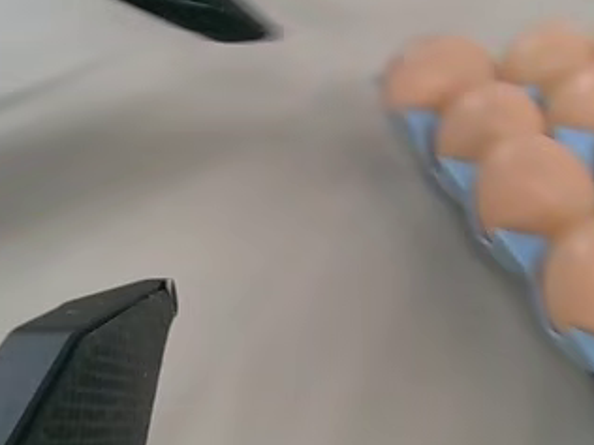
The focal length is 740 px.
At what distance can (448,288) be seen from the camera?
25.9 cm

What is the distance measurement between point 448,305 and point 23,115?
0.264m

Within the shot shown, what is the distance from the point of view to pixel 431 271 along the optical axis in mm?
267

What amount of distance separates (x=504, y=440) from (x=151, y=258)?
153 millimetres

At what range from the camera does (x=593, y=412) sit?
0.676ft

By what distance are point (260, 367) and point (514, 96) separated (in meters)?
0.139

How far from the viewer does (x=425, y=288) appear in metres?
0.261

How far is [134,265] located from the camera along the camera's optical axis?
0.291 m

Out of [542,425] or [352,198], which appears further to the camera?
[352,198]

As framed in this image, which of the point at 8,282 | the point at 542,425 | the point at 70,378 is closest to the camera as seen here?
the point at 70,378

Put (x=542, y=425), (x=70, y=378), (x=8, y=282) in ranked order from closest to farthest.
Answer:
(x=70, y=378) → (x=542, y=425) → (x=8, y=282)

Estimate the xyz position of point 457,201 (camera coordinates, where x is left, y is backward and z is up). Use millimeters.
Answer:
(-67, -302, 8)

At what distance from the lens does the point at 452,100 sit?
0.307 meters

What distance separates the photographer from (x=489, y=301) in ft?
0.824

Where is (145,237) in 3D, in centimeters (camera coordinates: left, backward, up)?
(5.9, -30.6, -0.6)

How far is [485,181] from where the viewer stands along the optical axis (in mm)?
244

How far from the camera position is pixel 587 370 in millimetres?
219

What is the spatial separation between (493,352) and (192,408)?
9.5 centimetres

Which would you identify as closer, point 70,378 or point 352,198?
point 70,378

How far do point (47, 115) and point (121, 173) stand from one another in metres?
0.084

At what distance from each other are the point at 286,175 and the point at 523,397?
15.5 centimetres

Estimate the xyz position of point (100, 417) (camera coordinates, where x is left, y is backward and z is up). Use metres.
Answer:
(0.020, -0.079, -0.020)

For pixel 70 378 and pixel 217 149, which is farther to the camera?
pixel 217 149
